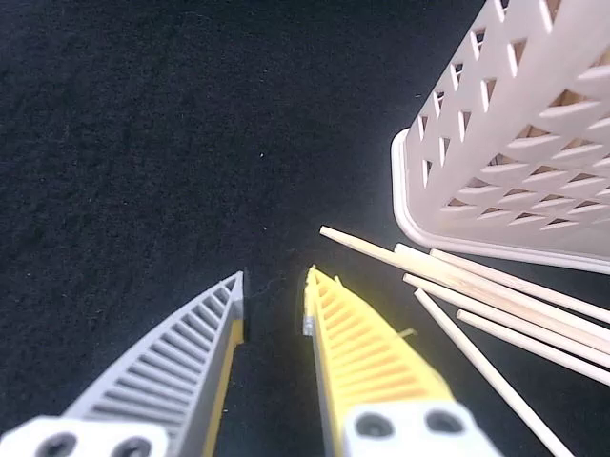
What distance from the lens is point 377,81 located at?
255 mm

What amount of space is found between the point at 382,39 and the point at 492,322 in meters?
0.180

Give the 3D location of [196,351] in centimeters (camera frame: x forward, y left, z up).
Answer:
(9.9, 2.2, -2.9)

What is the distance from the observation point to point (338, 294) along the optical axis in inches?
4.94

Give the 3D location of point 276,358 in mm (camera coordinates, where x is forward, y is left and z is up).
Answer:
(171, 7, -54)

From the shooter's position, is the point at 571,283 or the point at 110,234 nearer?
the point at 110,234

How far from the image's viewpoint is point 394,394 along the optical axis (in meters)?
0.086

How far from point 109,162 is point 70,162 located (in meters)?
0.016

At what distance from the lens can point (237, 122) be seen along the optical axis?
220mm

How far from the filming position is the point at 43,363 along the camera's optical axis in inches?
6.05

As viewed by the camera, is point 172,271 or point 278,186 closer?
point 172,271

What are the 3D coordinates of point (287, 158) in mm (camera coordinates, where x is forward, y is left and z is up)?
(216, 3, 32)

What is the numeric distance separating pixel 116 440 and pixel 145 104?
0.178m

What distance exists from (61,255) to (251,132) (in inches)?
4.04

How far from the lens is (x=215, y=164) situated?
0.677ft

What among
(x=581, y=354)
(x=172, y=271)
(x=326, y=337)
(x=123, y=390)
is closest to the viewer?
(x=123, y=390)

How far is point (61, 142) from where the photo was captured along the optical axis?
19.5 cm

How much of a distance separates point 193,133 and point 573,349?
204 millimetres

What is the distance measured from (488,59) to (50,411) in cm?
19.3

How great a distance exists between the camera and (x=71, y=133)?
198mm

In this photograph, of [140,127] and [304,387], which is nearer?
[304,387]

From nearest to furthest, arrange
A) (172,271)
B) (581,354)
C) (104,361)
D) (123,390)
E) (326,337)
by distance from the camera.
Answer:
1. (123,390)
2. (326,337)
3. (104,361)
4. (172,271)
5. (581,354)

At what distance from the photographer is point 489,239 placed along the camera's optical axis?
202 mm
